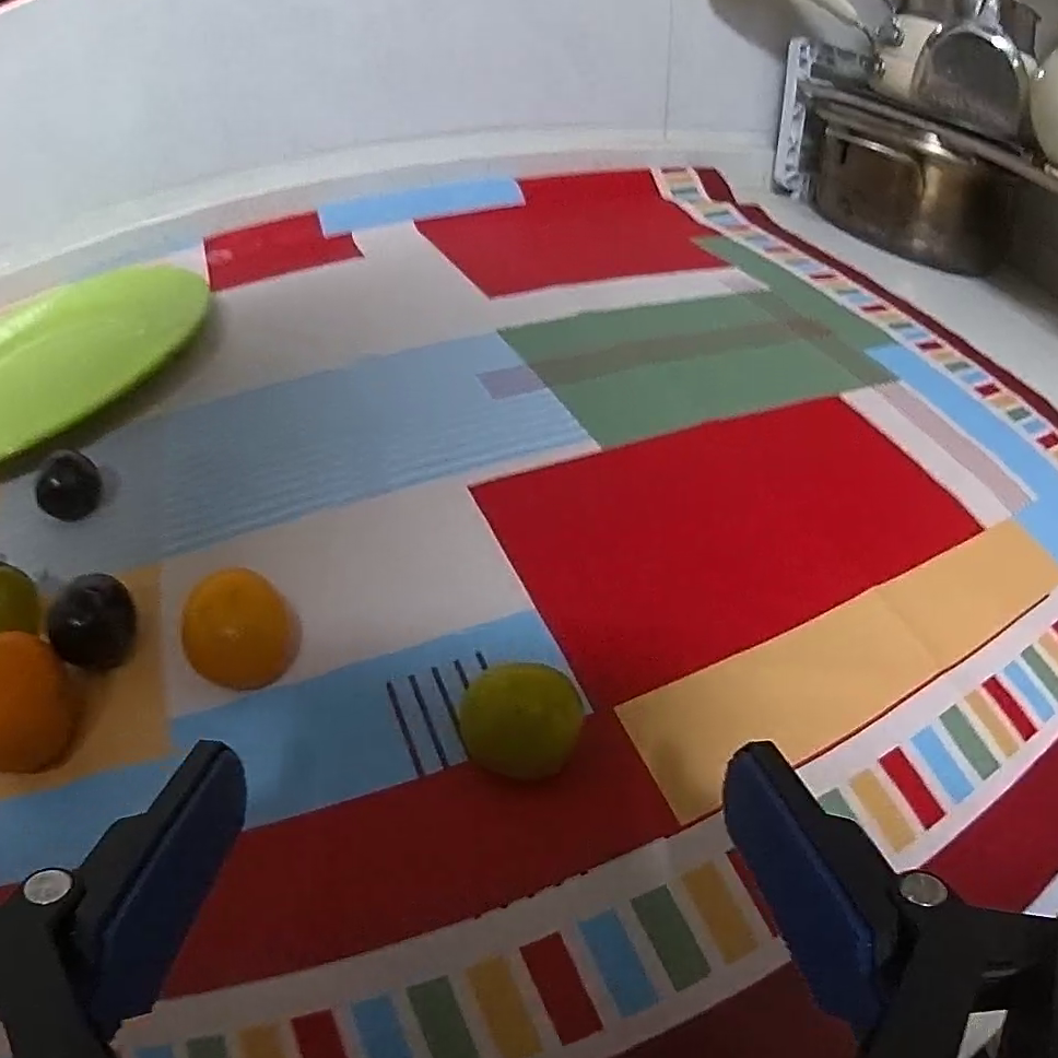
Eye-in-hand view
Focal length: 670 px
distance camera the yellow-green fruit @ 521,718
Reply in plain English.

Around 0.149 m.

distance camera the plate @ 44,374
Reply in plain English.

Around 0.312 m.

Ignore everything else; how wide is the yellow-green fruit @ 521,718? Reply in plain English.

My estimate is 0.029 m.

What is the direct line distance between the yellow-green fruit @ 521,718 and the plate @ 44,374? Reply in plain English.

Around 0.335 m.

